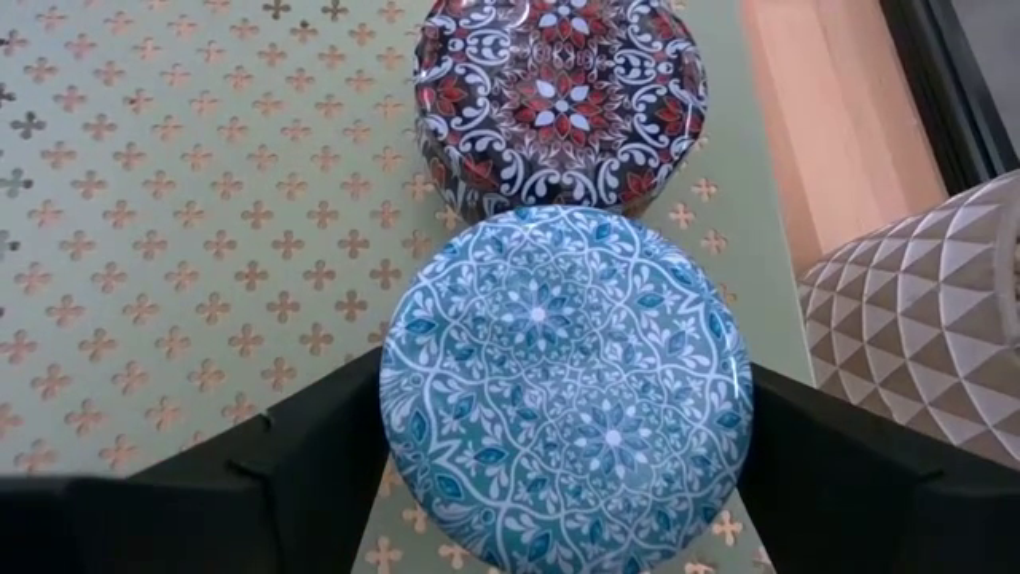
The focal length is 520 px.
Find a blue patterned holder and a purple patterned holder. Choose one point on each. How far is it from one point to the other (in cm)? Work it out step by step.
Blue patterned holder: pixel (566, 383), depth ≈ 8.3 cm
Purple patterned holder: pixel (558, 96), depth ≈ 10.4 cm
Difference in the image plane ≈ 5.4 cm
Depth difference = 10.4 - 8.3 = 2.1 cm
Straight-line distance = sqrt(difference in the image plane^2 + depth difference^2) = sqrt(5.4^2 + 2.1^2) = 5.8 cm
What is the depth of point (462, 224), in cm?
13.5
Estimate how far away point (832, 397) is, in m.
0.081
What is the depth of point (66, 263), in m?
0.120
